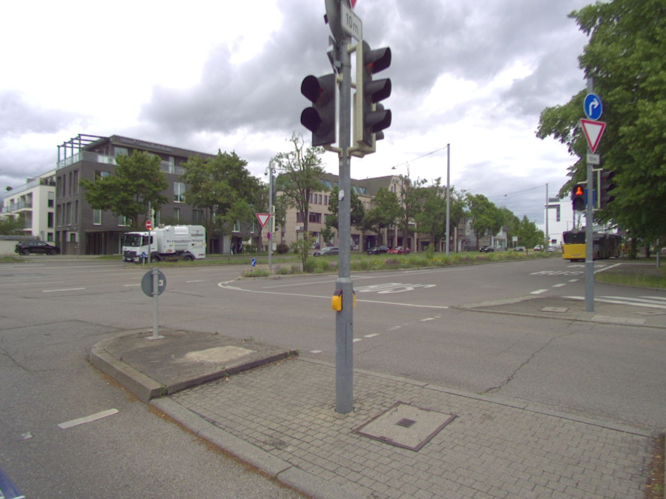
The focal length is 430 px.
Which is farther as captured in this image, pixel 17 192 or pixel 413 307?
pixel 17 192

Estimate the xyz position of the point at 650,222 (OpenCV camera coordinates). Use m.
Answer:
(12.45, -1.01, 17.19)

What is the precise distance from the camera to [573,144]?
20.9 meters

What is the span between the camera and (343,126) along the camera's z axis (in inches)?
151

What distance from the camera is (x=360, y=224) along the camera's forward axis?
79.7 meters

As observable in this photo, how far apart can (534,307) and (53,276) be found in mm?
18798

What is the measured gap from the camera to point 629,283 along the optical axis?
14732mm

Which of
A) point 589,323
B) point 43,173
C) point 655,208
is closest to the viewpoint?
point 589,323

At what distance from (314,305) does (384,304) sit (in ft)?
5.40

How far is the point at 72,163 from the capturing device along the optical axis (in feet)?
164

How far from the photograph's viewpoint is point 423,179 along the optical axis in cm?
5882

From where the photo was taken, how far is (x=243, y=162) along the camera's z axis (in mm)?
48864

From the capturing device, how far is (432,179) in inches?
2577

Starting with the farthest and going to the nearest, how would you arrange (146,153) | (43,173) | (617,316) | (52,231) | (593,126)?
1. (43,173)
2. (52,231)
3. (146,153)
4. (593,126)
5. (617,316)

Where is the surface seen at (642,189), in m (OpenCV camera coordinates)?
(10.47, -1.98, 14.79)

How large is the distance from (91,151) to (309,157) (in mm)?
26906

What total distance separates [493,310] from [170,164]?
55.1m

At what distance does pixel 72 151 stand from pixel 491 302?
54.8 m

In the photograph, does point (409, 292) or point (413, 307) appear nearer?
point (413, 307)

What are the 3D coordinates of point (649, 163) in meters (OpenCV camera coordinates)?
(11.09, -2.92, 15.33)

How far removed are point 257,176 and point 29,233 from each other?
2935 cm

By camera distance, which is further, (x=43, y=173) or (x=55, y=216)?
(x=43, y=173)

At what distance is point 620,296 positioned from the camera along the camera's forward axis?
1074cm
